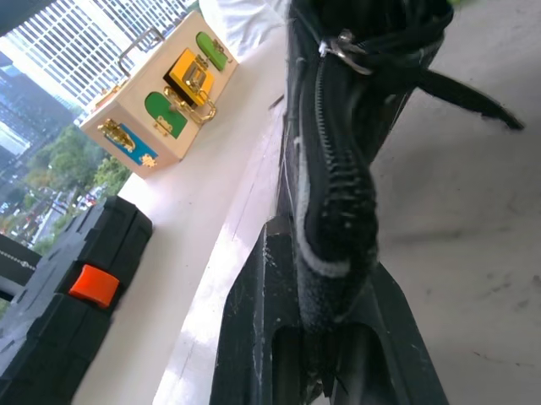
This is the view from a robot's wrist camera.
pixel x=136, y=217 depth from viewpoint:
36.1 cm.
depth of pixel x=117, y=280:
31.5 cm.
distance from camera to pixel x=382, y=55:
7.3 cm.
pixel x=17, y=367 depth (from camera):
24.3 cm.
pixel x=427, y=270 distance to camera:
15.0 cm.
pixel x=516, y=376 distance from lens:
10.7 cm.
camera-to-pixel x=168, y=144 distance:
45.1 cm.
